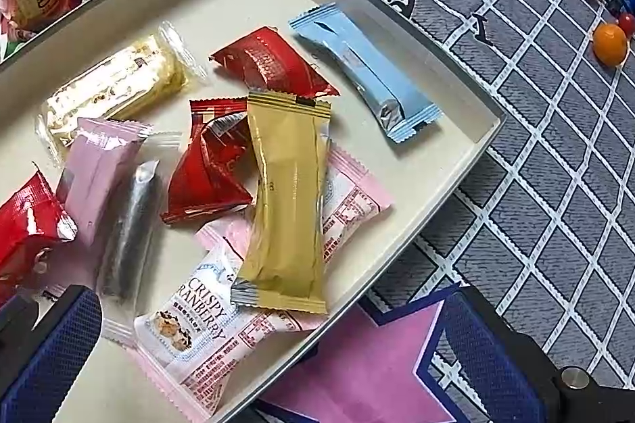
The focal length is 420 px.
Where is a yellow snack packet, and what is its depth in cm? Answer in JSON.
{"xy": [280, 275], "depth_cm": 15.7}
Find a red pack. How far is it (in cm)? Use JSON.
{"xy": [205, 190], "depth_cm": 17.6}
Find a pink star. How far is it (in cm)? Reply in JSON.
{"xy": [366, 388], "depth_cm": 17.5}
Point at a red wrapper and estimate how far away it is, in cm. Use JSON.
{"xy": [32, 220], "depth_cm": 15.8}
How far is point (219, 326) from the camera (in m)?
0.156
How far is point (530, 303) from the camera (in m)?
0.192
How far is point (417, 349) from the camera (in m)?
0.183
